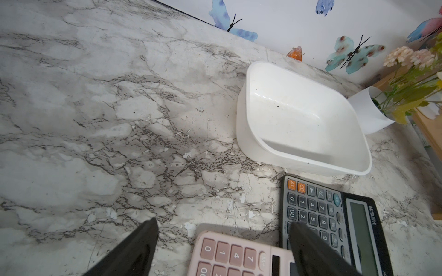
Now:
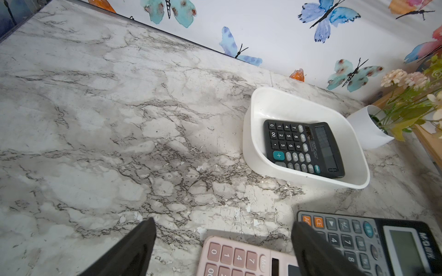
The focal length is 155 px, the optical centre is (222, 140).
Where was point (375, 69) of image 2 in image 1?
[376, 48]
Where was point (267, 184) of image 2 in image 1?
[263, 172]
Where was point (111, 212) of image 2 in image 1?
[76, 210]
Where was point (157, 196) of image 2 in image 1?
[135, 189]
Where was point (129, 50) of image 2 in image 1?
[98, 12]
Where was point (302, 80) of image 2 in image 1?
[299, 59]
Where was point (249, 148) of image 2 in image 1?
[244, 132]
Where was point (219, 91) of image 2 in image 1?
[209, 68]
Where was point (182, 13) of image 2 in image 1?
out of view
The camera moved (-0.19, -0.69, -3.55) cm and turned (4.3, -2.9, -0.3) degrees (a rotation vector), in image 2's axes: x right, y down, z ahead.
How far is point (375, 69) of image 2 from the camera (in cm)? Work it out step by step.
Match in image 1: (376, 48)
Lens distortion: small, but non-square pixels can throw off triangulation
Depth: about 46.9 cm
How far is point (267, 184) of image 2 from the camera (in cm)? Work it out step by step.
Match in image 1: (263, 172)
Lens distortion: small
Corrected for the turn = (263, 172) rotated by (-4.3, 2.9, 0.3) degrees = (272, 185)
Shift in x = 272 - 267 = 5 px, too small to triangulate
Depth: about 28.7 cm
